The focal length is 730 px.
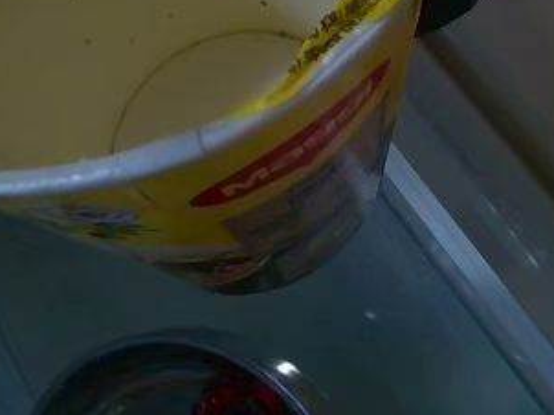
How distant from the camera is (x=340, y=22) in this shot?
0.059 meters

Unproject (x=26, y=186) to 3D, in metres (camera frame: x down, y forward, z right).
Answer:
(-0.002, 0.060, -0.020)

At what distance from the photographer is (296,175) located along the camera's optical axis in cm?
7.1

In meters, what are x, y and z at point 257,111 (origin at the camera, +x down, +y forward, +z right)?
(-0.008, 0.057, -0.001)

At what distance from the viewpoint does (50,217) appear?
0.225ft

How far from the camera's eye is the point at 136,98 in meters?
0.154

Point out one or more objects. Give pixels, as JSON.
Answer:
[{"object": "empty noodle cup", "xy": [77, 32]}]

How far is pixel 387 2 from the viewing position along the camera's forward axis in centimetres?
5.9

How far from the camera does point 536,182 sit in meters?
0.613

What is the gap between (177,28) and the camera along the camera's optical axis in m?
0.154

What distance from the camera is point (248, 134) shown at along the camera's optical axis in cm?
5.9
